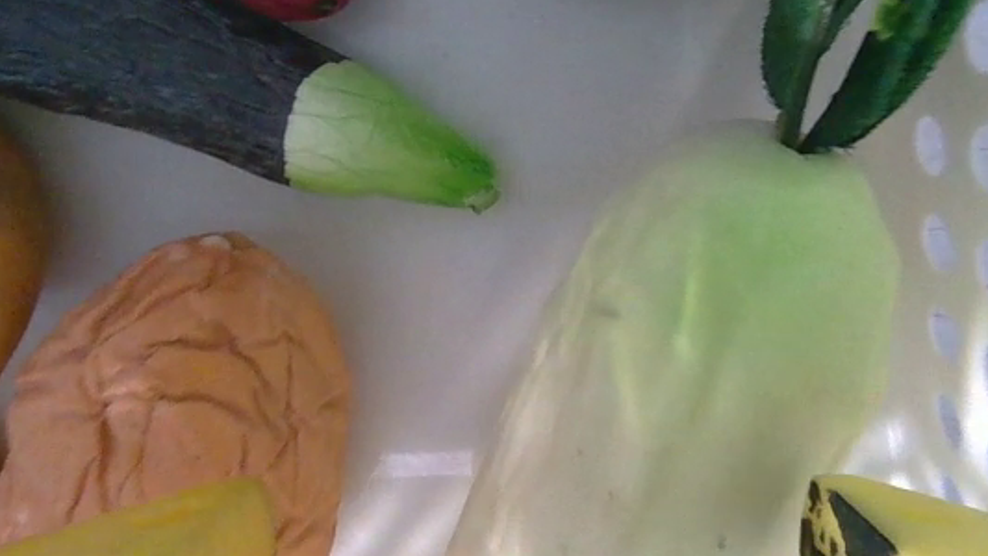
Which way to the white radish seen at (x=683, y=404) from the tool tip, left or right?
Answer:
Right.
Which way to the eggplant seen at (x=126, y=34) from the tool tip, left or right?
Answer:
Left.
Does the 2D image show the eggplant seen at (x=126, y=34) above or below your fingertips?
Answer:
Above.
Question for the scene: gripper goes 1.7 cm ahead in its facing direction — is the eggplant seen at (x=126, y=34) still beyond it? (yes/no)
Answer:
Yes.
